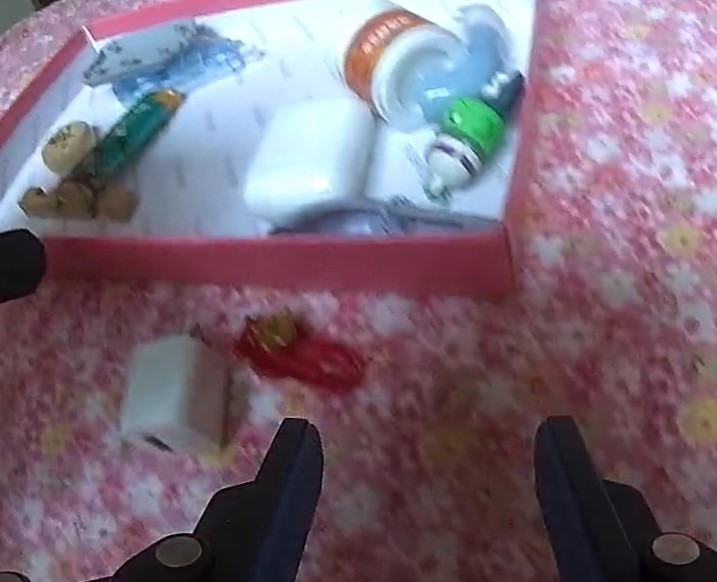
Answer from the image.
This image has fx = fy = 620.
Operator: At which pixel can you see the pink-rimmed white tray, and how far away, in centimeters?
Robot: (270, 259), 18.7cm
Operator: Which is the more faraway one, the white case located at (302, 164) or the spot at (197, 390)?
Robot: The white case located at (302, 164).
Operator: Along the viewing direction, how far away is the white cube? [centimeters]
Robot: 16.9cm.
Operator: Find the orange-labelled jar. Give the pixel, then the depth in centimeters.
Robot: (393, 59), 20.2cm
